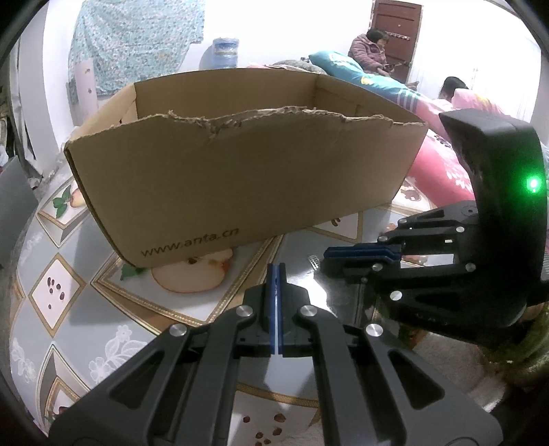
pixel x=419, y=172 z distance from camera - 12.8 inches
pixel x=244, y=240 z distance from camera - 6.7 inches
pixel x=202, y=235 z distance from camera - 5.7 inches
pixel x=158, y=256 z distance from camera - 5.5 inches
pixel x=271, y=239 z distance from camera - 7.2 inches
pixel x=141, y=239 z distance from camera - 4.8 inches
